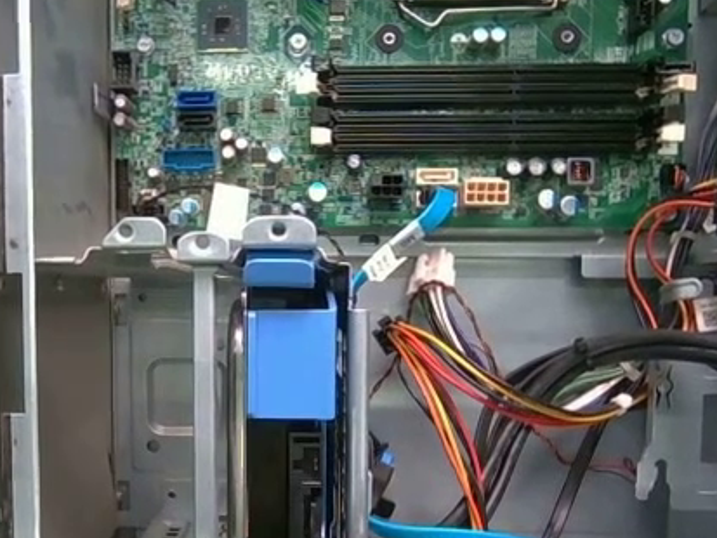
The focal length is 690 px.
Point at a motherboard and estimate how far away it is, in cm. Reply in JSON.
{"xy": [334, 63], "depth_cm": 29.6}
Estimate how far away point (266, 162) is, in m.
0.301
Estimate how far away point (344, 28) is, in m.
0.296
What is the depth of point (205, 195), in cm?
30.3
